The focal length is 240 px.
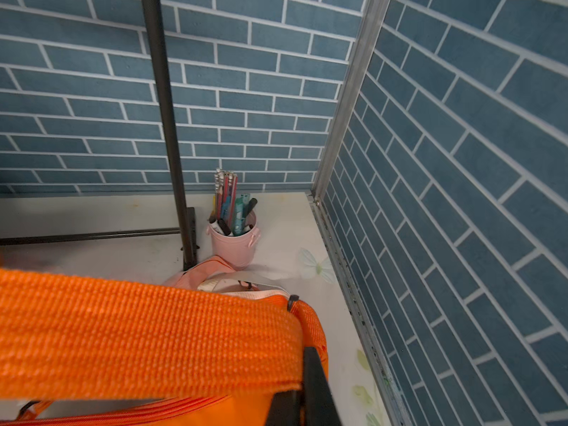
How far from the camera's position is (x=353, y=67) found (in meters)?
0.542

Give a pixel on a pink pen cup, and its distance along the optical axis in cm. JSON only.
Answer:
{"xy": [234, 240], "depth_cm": 47.7}

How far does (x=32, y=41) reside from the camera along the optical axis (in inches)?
17.30

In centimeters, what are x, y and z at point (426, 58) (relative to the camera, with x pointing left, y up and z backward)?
(-24.0, 24.1, -39.8)

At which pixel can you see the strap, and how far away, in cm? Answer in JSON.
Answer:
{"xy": [135, 331], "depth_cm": 6.3}

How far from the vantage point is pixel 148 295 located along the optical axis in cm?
6.9

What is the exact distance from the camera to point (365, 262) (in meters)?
0.570

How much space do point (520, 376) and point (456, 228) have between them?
177 mm

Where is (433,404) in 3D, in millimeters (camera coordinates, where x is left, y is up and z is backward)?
(-251, -298, -376)

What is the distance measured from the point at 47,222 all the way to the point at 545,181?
84.2 centimetres

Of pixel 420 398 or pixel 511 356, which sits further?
pixel 420 398

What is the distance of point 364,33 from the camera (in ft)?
1.636

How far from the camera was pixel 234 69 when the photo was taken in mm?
518

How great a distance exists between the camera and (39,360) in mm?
55

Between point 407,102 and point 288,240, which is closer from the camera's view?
point 407,102

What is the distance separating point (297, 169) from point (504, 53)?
0.498 metres

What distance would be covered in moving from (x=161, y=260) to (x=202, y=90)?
14.05 inches

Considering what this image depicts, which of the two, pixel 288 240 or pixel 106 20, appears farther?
pixel 288 240

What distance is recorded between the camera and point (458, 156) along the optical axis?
337mm
